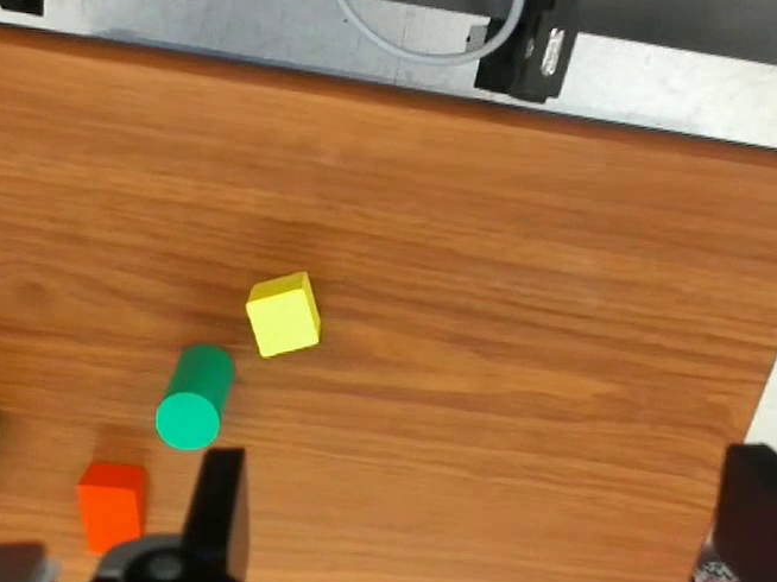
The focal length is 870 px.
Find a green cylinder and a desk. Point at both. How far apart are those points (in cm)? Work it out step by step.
Green cylinder: pixel (199, 397), depth ≈ 39.4 cm
Desk: pixel (530, 250), depth ≈ 42.7 cm
Gap across the image ≈ 17.3 cm
Depth gap = 42.7 − 39.4 = 3.3 cm
Total distance = √(gap across the image² + depth gap²) = √(17.3² + 3.3²) = 17.6 cm
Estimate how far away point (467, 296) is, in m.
0.438
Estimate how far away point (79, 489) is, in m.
0.463
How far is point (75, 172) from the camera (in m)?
0.419
